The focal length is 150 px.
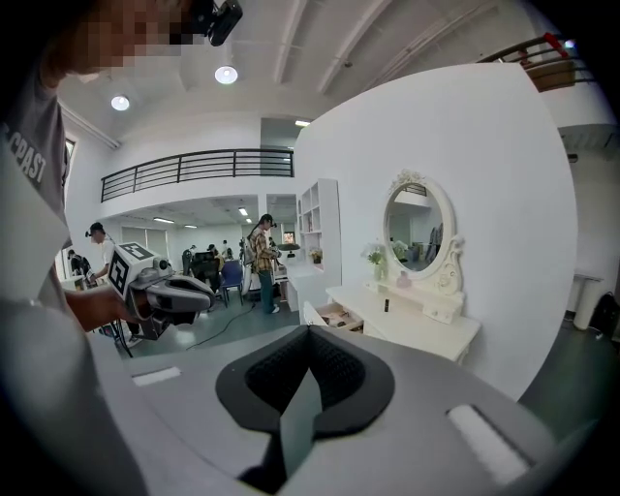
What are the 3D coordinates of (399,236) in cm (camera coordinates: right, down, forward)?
(69.0, -10.0, 100.5)

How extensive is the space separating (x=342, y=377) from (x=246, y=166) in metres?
4.481

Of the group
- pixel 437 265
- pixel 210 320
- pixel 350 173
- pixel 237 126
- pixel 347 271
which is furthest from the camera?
pixel 237 126

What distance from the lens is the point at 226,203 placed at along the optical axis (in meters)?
3.851

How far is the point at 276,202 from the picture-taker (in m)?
4.320

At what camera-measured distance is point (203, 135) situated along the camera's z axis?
3002 millimetres

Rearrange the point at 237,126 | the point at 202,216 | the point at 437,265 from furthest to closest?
the point at 202,216 → the point at 237,126 → the point at 437,265

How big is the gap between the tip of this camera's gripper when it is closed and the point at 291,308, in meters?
2.361

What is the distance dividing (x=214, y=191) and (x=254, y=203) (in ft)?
4.100

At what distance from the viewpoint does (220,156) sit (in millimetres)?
3218

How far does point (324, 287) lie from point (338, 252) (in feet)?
1.576

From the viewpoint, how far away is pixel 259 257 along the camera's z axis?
2.133m

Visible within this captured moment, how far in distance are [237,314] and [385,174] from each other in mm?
2746

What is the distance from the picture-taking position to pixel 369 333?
0.727m

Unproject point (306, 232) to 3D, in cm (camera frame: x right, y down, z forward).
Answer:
(-3.2, -26.2, 224.1)

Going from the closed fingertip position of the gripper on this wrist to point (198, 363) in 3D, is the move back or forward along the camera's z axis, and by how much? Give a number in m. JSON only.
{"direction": "back", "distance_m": 0.063}

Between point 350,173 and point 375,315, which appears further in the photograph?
point 350,173

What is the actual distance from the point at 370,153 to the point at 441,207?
2.675 ft

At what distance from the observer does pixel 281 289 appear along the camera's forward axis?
276.9cm

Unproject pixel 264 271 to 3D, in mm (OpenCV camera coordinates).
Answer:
(-672, 335, 2185)

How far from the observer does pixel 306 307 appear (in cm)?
103.5

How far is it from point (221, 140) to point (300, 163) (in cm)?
249.3

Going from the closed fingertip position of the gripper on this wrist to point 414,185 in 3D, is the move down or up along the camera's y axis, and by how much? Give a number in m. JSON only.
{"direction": "up", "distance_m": 0.482}

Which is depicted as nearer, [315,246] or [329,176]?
[329,176]

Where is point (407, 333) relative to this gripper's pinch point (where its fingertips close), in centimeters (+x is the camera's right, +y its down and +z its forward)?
(46.2, 33.4, 44.0)

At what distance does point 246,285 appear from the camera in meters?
2.608

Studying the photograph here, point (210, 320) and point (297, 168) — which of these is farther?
point (297, 168)
